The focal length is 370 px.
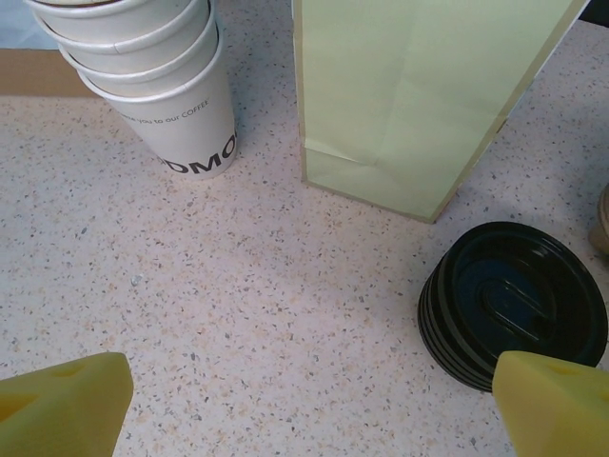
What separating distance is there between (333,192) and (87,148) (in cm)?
21.9

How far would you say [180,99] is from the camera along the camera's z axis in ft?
0.69

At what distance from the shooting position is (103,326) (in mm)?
264

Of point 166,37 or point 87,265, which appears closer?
point 166,37

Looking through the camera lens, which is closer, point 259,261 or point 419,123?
point 419,123

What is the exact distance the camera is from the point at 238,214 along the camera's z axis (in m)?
0.30

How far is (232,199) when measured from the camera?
11.85 inches

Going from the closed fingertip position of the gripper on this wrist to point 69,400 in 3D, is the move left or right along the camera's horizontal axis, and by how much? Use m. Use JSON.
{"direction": "left", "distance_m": 0.047}

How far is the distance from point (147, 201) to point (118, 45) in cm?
15.1

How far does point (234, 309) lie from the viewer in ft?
0.87

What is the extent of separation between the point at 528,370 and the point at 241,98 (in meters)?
0.32

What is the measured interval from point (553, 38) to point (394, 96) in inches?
2.76

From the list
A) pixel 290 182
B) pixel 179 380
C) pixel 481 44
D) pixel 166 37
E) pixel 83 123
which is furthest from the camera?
pixel 83 123

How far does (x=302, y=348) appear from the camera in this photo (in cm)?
25.5

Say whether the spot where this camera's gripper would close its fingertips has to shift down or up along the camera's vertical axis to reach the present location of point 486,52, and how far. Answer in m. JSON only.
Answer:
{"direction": "up", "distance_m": 0.108}

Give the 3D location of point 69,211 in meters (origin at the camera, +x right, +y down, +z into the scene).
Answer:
(-0.191, -0.017, 0.299)

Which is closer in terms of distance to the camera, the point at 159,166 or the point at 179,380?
the point at 179,380

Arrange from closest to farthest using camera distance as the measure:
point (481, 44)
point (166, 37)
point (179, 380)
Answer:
point (481, 44), point (166, 37), point (179, 380)

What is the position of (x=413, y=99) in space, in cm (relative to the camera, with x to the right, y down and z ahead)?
(5.4, -6.7, 18.7)

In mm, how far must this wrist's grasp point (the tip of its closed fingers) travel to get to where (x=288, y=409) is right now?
169

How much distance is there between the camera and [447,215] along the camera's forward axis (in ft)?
0.96

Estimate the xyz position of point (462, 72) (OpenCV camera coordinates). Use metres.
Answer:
(0.070, -0.071, 0.164)

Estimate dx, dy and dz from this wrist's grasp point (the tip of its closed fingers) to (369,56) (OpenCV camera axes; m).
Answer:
(0.028, -0.117, 0.080)

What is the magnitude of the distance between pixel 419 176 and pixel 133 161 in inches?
9.24

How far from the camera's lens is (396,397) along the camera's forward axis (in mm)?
242

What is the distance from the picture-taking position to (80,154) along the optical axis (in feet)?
1.05

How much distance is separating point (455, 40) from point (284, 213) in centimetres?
17.5
